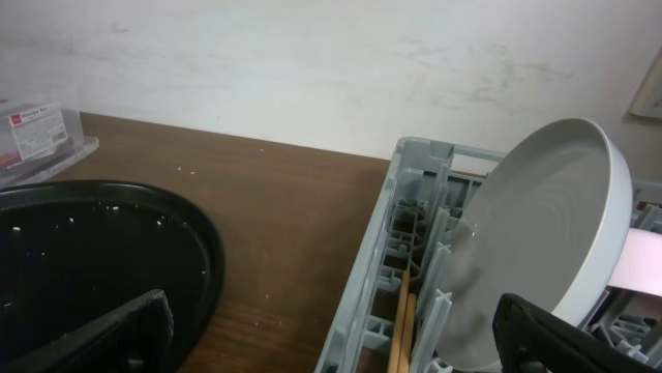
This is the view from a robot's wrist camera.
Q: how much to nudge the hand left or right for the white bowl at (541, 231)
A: It's 15 cm to the right.
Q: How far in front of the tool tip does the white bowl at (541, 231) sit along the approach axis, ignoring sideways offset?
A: Approx. 13 cm.
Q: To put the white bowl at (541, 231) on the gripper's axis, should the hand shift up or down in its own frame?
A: It's down in the gripper's frame.
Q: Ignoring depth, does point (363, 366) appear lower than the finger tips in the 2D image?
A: Yes.
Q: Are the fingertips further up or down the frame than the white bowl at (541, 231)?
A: The fingertips are further down in the frame.
